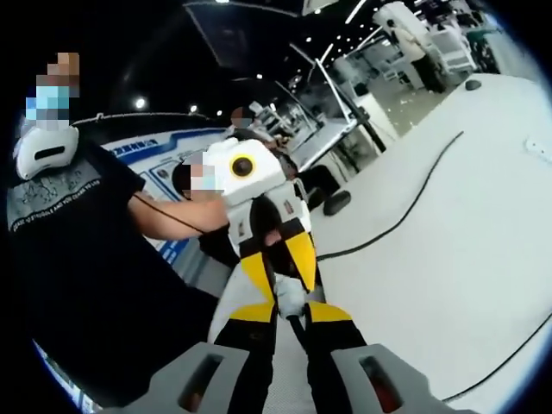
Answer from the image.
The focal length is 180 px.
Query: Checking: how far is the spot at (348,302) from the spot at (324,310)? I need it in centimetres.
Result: Roughly 23.9 centimetres.
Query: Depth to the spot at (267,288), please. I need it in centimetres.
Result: Roughly 13.9 centimetres.
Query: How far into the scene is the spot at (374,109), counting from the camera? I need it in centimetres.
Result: Roughly 152.5 centimetres.
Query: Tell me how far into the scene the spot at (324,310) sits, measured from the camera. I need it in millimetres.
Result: Roughly 90 millimetres.
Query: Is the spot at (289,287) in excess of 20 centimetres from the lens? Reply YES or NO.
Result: NO.
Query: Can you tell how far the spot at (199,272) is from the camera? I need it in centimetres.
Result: Roughly 140.5 centimetres.
